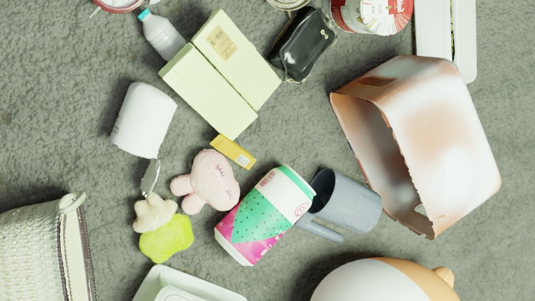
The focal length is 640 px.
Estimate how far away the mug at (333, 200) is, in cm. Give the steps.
Opposite edges: (309, 184), (381, 213)
Real span ≈ 13.2 cm
Apparent span = √((381 − 309)² + (213 − 184)²) = 78 px
Distance = focal length × real span / apparent span = 640 × 13.2 / 78 = 108.3 cm
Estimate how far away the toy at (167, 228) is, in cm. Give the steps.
Opposite edges: (149, 193), (183, 250)
Real span ≈ 10.6 cm
Apparent span = √((183 − 149)² + (250 − 193)²) = 66 px
Distance = focal length × real span / apparent span = 640 × 10.6 / 66 = 102.8 cm
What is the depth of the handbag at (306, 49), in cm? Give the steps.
Opposite edges: (328, 18), (283, 78)
Real span ≈ 12.0 cm
Apparent span = √((328 − 283)² + (78 − 18)²) = 75 px
Distance = focal length × real span / apparent span = 640 × 12.0 / 75 = 102.4 cm
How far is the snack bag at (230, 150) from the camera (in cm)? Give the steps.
Opposite edges: (214, 138), (253, 165)
Real span ≈ 7.7 cm
Apparent span = √((253 − 214)² + (165 − 138)²) = 47 px
Distance = focal length × real span / apparent span = 640 × 7.7 / 47 = 104.9 cm
